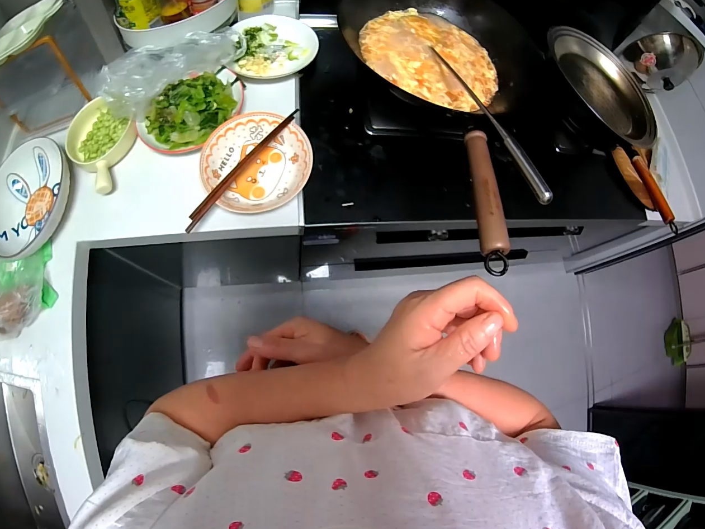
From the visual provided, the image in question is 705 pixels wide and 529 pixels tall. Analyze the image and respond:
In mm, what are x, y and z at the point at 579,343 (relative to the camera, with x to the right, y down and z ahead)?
(1104, 398, 1380)

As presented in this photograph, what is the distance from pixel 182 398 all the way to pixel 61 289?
38.6cm

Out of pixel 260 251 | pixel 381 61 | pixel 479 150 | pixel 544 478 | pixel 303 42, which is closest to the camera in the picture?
pixel 544 478

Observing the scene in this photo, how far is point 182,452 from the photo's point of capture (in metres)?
0.193

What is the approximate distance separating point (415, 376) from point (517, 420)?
0.565 feet

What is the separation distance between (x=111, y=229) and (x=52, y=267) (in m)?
0.136

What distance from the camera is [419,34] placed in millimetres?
515

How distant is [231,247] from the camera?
1148 millimetres

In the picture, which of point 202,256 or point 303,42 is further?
point 202,256

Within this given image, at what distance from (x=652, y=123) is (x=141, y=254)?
1.344 metres

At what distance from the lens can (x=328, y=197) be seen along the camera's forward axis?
528 mm

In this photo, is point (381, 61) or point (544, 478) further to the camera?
point (381, 61)

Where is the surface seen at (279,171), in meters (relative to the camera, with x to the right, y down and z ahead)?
(-0.116, -0.148, 0.525)

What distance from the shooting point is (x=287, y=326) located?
308 mm

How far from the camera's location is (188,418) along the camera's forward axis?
0.786 ft

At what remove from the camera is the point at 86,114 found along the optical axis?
1.487ft

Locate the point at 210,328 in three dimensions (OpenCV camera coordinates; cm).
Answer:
(-51.7, 23.7, 116.7)

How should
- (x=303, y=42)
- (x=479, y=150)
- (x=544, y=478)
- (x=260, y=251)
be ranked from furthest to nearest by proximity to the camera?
(x=260, y=251)
(x=303, y=42)
(x=479, y=150)
(x=544, y=478)

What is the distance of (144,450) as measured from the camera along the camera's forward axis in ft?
0.570

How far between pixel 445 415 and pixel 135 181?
0.581 metres

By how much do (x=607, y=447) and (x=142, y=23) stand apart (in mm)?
843

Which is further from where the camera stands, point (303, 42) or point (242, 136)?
point (303, 42)

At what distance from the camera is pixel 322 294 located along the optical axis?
4.011 ft
